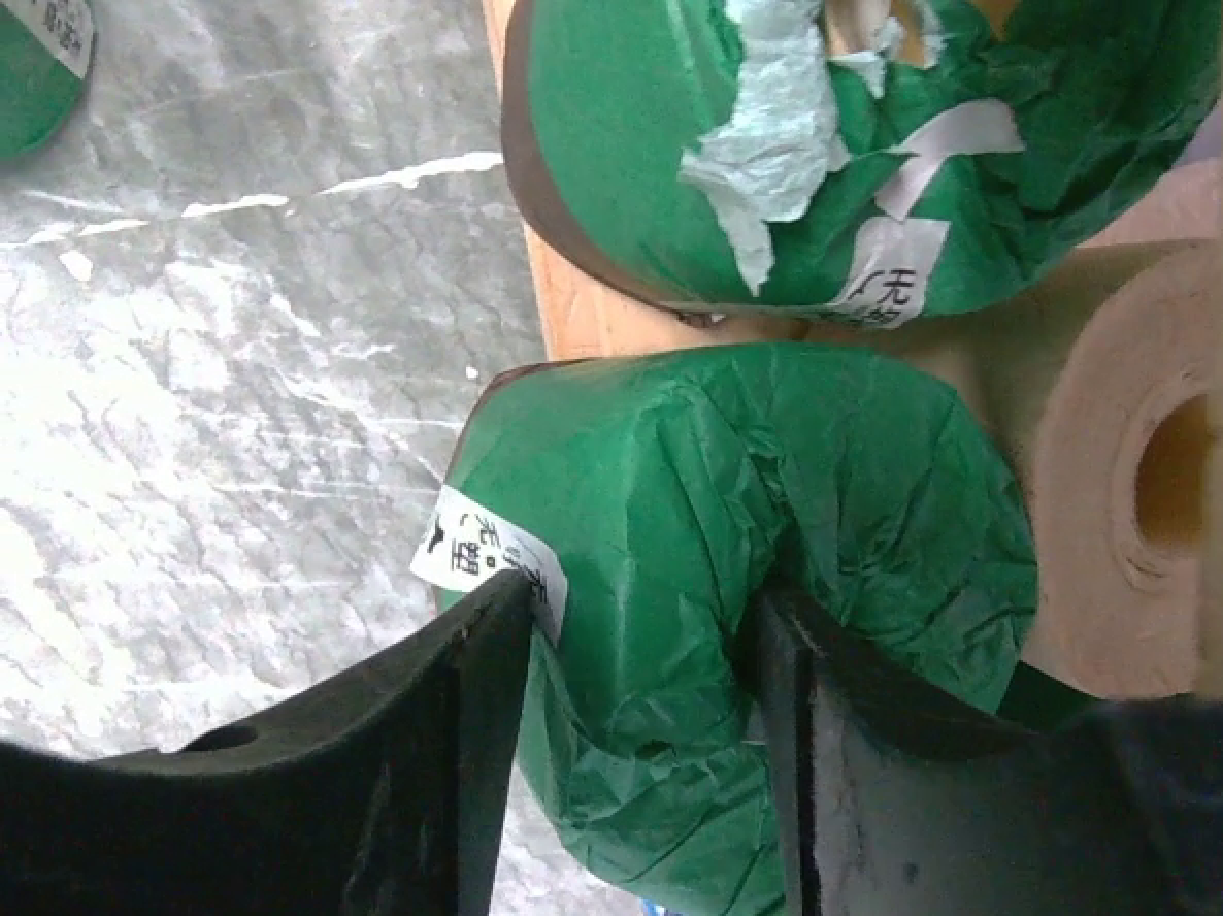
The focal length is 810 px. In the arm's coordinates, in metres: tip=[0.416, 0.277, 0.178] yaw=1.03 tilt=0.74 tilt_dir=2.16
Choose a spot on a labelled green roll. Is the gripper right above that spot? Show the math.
Labelled green roll: at (48, 36)
Going straight down, the gripper lands at: (658, 581)
Offset right in the image ≈ -0.119 m
Offset up in the image ≈ 0.118 m
Image right, in the arm's axes = (cos(yaw), sin(yaw)) = (cos(1.03), sin(1.03)) = (0.515, 0.857)
Image up, in the arm's axes = (-sin(yaw), cos(yaw)) = (-0.857, 0.515)
Move = offset right × image right + offset up × image up = -0.119 × (0.515, 0.857) + 0.118 × (-0.857, 0.515) = (-0.162, -0.041) m
Goal = tip + move = (0.416, 0.277) + (-0.162, -0.041) = (0.254, 0.236) m
Distance to move = √((-0.162)² + (-0.041)²) = 0.167 m
Lined up (within 0.02 m)? 0.167 ≥ 0.02, so no
